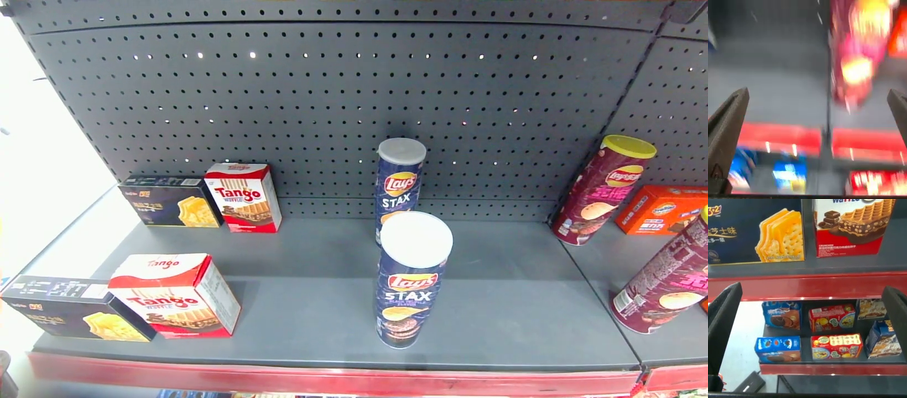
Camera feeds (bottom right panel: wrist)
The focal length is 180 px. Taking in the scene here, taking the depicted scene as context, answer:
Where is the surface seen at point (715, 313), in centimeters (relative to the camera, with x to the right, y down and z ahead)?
(-4.9, 0.8, 9.6)

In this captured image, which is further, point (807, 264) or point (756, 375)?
point (756, 375)

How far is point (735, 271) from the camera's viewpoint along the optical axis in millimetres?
281

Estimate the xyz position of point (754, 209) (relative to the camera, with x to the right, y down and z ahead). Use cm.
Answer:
(-6.4, -10.8, 22.3)

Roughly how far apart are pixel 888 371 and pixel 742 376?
0.769m

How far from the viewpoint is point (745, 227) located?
0.786 feet

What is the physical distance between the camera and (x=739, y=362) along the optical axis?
1044mm

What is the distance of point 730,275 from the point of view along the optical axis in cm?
27.9

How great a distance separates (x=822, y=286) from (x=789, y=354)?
12.49 inches

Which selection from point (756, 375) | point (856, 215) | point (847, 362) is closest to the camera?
point (856, 215)

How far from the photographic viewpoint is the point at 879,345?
0.510 m

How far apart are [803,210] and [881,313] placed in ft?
1.537

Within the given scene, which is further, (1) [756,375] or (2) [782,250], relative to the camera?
(1) [756,375]

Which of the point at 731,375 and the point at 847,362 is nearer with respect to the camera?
the point at 847,362

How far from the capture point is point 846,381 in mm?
853

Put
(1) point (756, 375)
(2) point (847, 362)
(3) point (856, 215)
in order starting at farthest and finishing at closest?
(1) point (756, 375) > (2) point (847, 362) > (3) point (856, 215)

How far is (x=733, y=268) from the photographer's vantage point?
28.4 cm

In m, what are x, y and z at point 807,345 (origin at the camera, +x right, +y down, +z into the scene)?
(-0.002, 0.146, 0.582)

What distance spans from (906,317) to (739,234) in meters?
0.226

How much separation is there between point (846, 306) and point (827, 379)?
46.0 cm

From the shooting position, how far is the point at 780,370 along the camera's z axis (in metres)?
0.570

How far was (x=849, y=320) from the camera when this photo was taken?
579 millimetres
